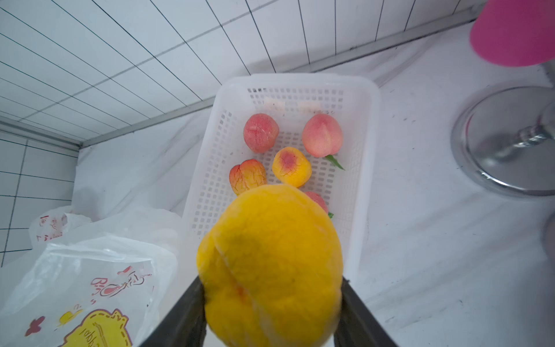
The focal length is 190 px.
1. Distance of the round pink peach at (x=261, y=130) from the lens?
a: 54.3 cm
b: 36.2 cm
c: 24.1 cm
b
2. I'm wondering whether the round pink peach at (x=261, y=130) is less wide than 4.6 cm.
a: Yes
b: No
b
